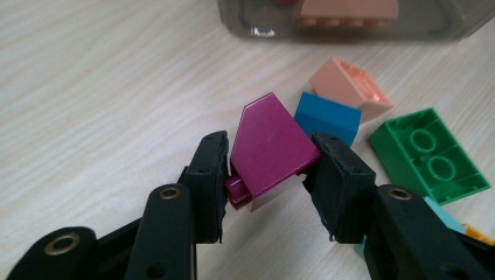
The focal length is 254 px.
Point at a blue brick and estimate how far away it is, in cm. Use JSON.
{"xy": [327, 117], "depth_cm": 12.7}
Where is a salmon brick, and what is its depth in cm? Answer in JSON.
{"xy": [351, 88], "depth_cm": 13.2}
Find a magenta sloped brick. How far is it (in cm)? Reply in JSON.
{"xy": [269, 147], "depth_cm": 9.4}
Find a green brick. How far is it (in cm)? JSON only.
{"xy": [427, 155], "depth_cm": 13.6}
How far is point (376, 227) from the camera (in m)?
0.072
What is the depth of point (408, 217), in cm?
6.1
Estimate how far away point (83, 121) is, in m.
0.156
